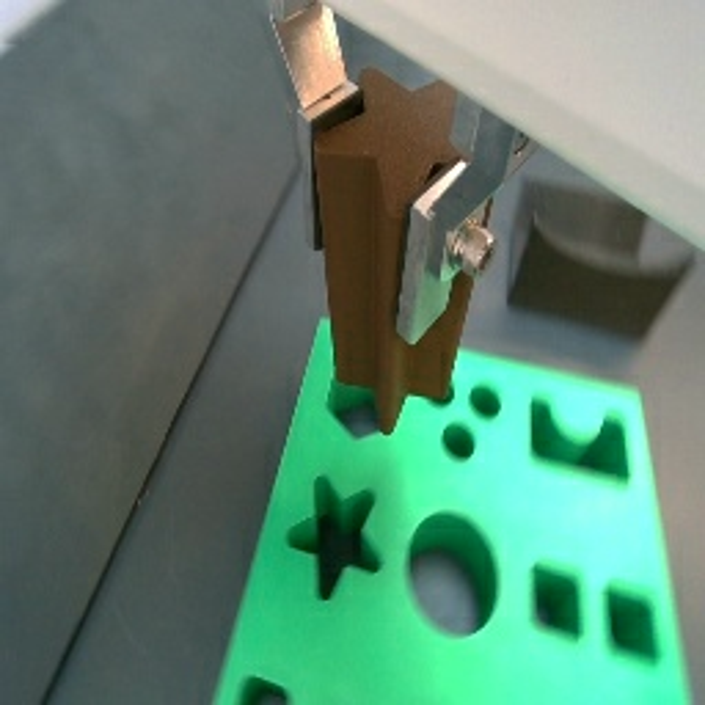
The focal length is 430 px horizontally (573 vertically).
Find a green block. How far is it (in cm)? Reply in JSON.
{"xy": [532, 488], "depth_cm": 26.5}
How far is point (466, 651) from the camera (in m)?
0.224
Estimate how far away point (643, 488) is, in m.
0.264
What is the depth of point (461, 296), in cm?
14.9
